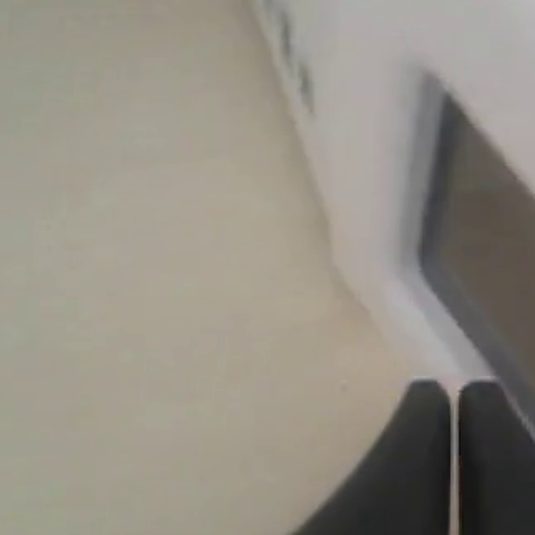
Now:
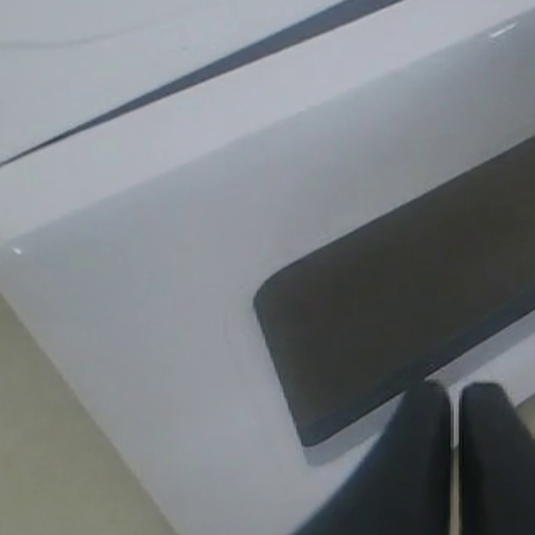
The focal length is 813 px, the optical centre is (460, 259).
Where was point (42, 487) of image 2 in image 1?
[207, 146]
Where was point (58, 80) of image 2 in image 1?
out of view
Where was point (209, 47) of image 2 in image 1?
out of view
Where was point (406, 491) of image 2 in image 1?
on the gripper
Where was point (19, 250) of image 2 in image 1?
out of view
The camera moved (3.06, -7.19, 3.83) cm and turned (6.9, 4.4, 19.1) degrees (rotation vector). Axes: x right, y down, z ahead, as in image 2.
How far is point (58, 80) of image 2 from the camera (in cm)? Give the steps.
Same point in image 1: out of view, so can't triangulate
Depth ≈ 23.1 cm
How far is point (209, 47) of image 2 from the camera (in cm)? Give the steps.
Same point in image 1: out of view, so can't triangulate
Depth ≈ 24.1 cm
